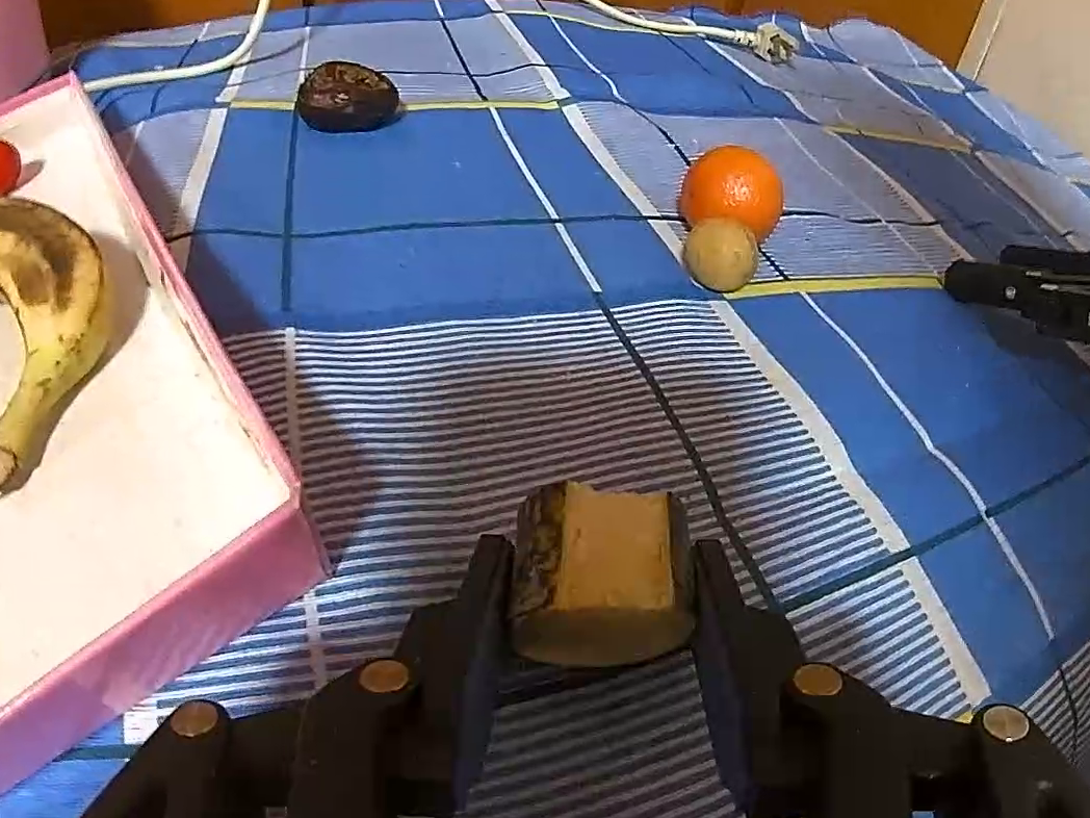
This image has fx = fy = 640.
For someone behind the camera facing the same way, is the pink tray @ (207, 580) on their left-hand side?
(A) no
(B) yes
B
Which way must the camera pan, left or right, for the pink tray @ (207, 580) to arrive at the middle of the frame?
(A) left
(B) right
A
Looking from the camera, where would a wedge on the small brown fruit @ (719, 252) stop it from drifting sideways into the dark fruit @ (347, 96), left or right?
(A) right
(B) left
B
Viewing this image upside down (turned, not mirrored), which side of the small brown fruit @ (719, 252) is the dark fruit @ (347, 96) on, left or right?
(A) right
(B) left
A
